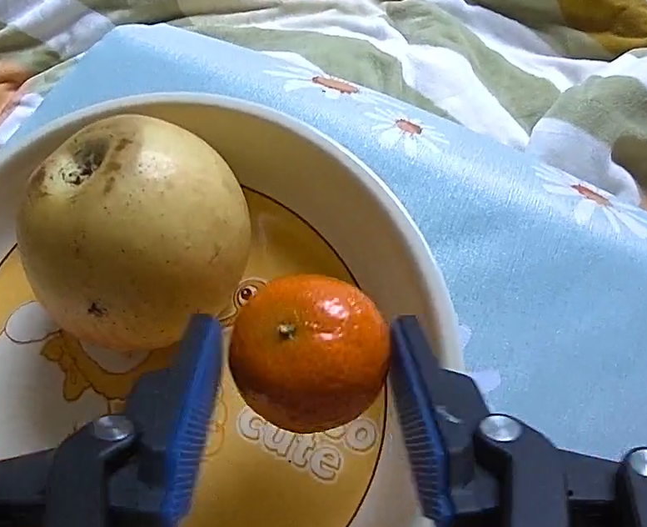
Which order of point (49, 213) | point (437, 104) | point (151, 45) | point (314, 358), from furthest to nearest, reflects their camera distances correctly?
point (437, 104) > point (151, 45) > point (49, 213) > point (314, 358)

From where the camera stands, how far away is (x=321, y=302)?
105 mm

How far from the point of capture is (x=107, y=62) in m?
0.229

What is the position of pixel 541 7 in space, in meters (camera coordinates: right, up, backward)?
(0.233, 0.260, -0.451)

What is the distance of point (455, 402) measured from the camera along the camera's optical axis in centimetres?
8.6

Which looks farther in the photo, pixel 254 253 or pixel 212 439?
pixel 254 253

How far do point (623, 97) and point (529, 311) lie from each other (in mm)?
255

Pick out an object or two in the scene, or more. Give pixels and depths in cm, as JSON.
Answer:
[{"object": "small orange tangerine", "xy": [310, 353], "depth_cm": 9.6}, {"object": "pear", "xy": [133, 229], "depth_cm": 12.1}]

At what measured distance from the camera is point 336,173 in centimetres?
15.8

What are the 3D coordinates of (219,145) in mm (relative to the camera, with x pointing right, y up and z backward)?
(-36, 41, -172)

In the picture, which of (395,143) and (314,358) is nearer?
(314,358)

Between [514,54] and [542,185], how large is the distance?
1.022 ft

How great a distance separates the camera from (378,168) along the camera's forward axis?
0.641ft

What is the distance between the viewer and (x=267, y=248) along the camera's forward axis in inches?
7.00

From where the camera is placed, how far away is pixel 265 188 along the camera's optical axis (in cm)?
17.7

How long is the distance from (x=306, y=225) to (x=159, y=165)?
2.46 inches

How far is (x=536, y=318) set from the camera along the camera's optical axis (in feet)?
0.558

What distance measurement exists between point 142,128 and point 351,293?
0.244 ft
